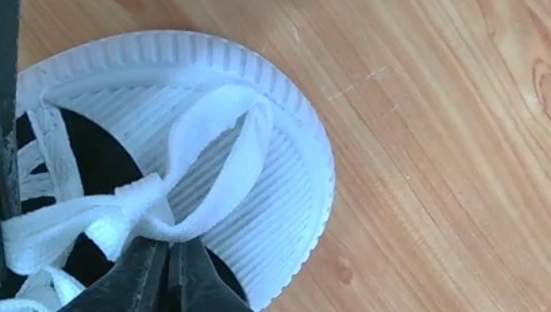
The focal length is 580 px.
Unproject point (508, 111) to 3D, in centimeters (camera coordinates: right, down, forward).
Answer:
(7.9, -1.5, 21.3)

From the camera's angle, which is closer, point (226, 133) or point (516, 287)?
point (226, 133)

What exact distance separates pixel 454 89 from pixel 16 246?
0.15 meters

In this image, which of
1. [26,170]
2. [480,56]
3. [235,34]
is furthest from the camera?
[480,56]

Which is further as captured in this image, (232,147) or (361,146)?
(361,146)

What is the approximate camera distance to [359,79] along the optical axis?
0.644ft

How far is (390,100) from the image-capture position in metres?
0.20

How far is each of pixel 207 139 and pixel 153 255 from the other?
0.111 ft

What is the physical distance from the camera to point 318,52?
0.19 metres

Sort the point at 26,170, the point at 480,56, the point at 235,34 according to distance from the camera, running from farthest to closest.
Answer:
the point at 480,56
the point at 235,34
the point at 26,170

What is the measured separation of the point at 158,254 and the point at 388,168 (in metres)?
0.11

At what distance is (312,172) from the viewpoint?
6.00 inches

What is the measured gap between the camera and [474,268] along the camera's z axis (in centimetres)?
21.8

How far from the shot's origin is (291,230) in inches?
5.97

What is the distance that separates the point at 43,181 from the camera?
0.431 feet

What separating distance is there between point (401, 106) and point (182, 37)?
88 millimetres

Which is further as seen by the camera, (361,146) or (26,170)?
(361,146)

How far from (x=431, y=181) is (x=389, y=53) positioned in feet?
0.15

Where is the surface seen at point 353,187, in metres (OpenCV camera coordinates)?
(0.025, 0.011, 0.201)

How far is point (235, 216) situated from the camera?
5.70 inches

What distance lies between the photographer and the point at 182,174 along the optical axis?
13.4 cm

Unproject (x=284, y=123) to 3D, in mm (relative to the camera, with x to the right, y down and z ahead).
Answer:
(2, -8, 148)

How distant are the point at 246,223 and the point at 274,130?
0.080 ft
